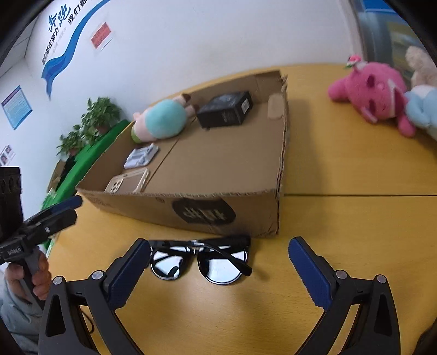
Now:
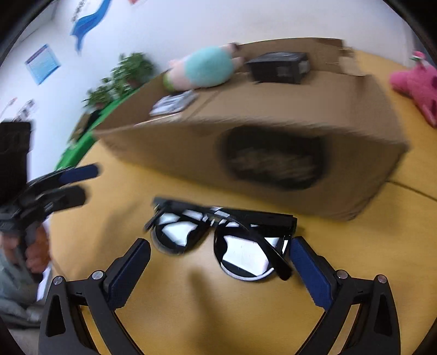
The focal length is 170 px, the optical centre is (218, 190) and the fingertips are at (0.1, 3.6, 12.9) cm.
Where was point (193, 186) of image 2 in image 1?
[167, 231]
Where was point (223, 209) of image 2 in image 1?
[198, 240]
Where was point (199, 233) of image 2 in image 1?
[186, 261]
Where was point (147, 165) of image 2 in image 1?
[129, 216]
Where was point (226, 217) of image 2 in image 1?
[202, 245]
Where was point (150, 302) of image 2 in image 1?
[158, 320]
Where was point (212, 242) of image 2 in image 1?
[197, 264]
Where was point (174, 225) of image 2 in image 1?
[166, 259]
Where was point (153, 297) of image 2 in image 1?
[159, 315]
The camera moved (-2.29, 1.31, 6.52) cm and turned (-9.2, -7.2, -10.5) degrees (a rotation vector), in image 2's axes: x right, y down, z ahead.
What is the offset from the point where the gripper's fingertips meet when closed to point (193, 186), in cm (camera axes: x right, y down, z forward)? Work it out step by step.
Same point in image 1: (167, 231)
Lens distortion: small
Without the rotation = (167, 231) rotated by (9.2, 7.2, 10.5) degrees = (186, 195)
Parallax in y = 195 − 186 = 9 px, too small to triangulate
Estimated depth ≈ 17.0 cm
Right of the camera = (x − centre x) × depth / focal length = (193 − 218) × 17.0 / 170 = -2.5 cm
Down from the camera = (y − centre y) × depth / focal length = (186 − 190) × 17.0 / 170 = -0.4 cm
Offset = (right, down, depth) − fingertips = (-2.5, -0.4, 17.0) − (0.1, 3.6, 12.9) = (-2.6, -4.0, 4.1) cm
Would closing now pinch that exact spot? no
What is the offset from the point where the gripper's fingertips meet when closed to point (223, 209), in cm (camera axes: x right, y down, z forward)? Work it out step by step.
Same point in image 1: (198, 240)
Lens distortion: too large to triangulate
Estimated depth ≈ 12.9 cm
Right of the camera = (x − centre x) × depth / focal length = (223 − 218) × 12.9 / 170 = 0.4 cm
Down from the camera = (y − centre y) × depth / focal length = (209 − 190) × 12.9 / 170 = 1.4 cm
Offset = (right, down, depth) − fingertips = (0.4, 1.4, 12.9) − (0.1, 3.6, 12.9) = (0.3, -2.2, 0.0) cm
Would closing now pinch that exact spot? no
